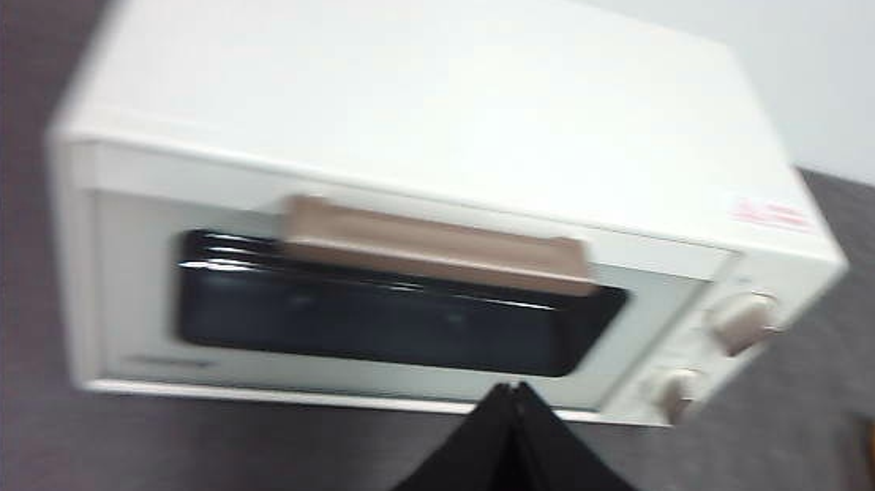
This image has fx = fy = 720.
the oven located at (422,166) along-axis distance ahead of gripper	20.8cm
the oven located at (422,166) lateral side relative to the gripper	left
